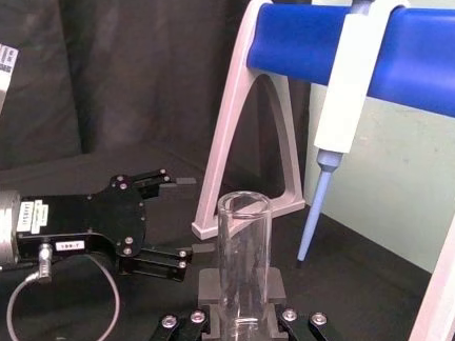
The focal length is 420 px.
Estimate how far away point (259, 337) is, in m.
0.141
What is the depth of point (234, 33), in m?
0.811
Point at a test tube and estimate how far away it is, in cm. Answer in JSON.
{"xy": [244, 212], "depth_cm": 13.6}
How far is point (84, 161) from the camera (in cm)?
73.6
